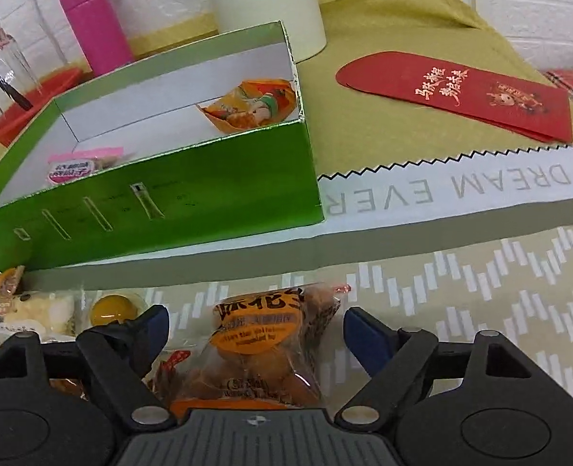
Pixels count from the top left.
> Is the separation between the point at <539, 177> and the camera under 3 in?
No
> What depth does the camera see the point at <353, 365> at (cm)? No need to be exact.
15 cm
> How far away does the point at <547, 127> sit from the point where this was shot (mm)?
220 mm
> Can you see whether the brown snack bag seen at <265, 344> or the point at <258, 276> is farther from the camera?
The point at <258, 276>
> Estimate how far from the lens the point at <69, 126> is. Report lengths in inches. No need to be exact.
14 in
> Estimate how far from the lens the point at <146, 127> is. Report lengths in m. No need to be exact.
0.35 m
